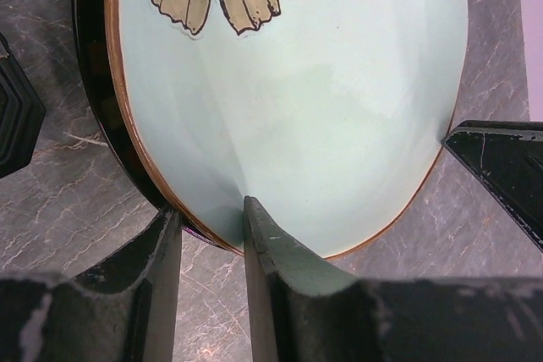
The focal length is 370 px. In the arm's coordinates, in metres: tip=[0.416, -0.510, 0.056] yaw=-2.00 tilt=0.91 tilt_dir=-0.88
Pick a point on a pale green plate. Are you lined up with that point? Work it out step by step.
Pale green plate: pixel (286, 72)
Going straight down, the gripper lands at: (216, 205)
Offset right in the image ≈ 0.039 m
Offset up in the image ≈ 0.056 m
Image right, in the arm's axes = (cos(yaw), sin(yaw)) = (cos(-2.00), sin(-2.00)) = (-0.416, -0.909)
Image up, in the arm's axes = (-sin(yaw), cos(yaw)) = (0.909, -0.416)
Move = offset right * image right + offset up * image up = 0.039 * (-0.416, -0.909) + 0.056 * (0.909, -0.416) = (0.035, -0.059) m
Target = tip + move = (0.416, -0.510) + (0.035, -0.059) = (0.451, -0.569) m
Distance to move = sqrt(0.035^2 + (-0.059)^2) = 0.069 m
Lined up (within 0.02 m)? 0.069 >= 0.02, so no
